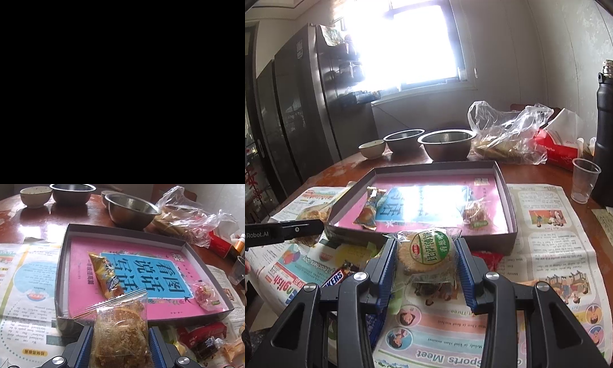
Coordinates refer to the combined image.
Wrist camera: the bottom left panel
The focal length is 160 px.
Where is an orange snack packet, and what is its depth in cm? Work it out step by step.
Location: (106, 274)
Endpoints: (95, 277), (114, 270)
Apparent size = √((114 − 95)² + (277 − 270)²) = 20 px
Actual size ≈ 3.0 cm
Depth = focal length × actual size ÷ apparent size = 160 × 3.0 ÷ 20 = 24.0 cm
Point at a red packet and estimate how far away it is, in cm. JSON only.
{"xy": [203, 333], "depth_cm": 21.0}
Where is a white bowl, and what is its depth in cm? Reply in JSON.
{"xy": [36, 195], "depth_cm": 35.7}
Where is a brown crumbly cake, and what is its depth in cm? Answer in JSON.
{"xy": [121, 339], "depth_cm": 9.8}
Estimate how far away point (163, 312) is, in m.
0.237
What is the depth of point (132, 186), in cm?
119.0
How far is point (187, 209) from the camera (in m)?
0.433
